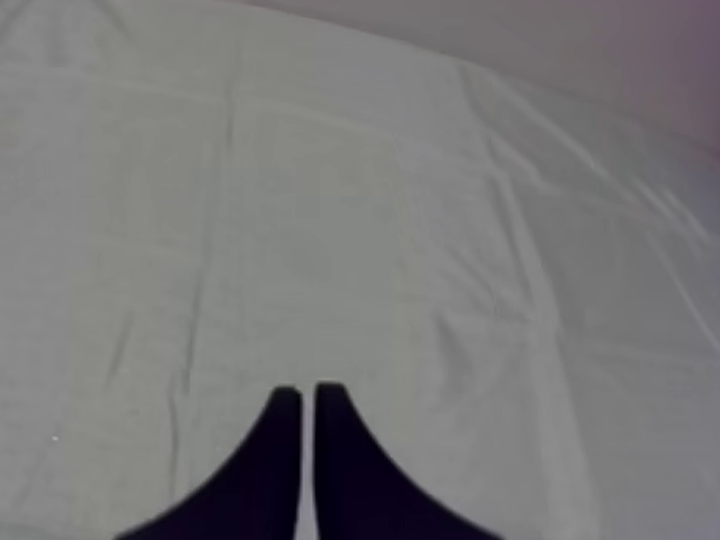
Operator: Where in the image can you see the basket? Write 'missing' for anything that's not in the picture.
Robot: missing
Operator: What's the camera's distance to the point at (444, 272)?
Robot: 39.2 centimeters
Operator: Where in the image can you see the cloth? Write 'missing' for anything that's not in the picture.
Robot: (339, 203)
